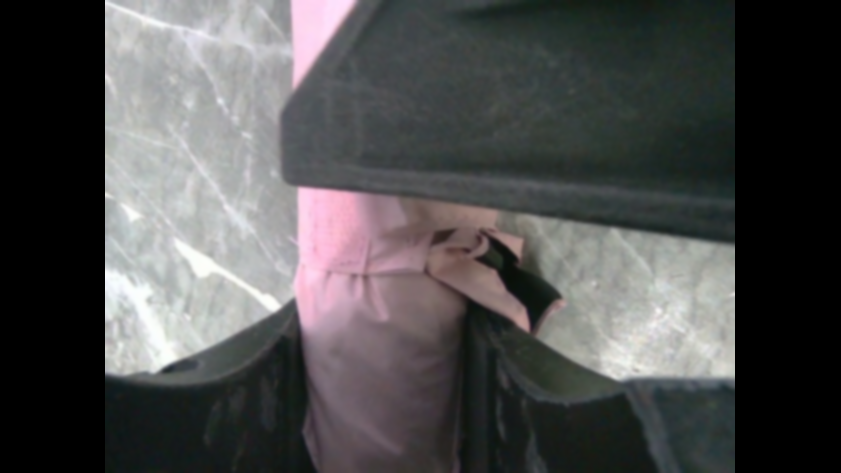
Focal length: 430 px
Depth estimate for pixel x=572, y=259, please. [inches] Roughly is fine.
Around 6 inches.
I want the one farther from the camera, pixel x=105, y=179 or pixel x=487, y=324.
Pixel x=105, y=179.
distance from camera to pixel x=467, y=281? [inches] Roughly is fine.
Around 4 inches.
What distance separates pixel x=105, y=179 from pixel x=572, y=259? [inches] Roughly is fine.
Around 8 inches.
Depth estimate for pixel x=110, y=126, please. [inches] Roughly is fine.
Around 7 inches.
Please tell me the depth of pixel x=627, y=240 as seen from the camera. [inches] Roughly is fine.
Around 5 inches.
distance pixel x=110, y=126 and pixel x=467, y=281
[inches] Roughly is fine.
Around 7 inches.
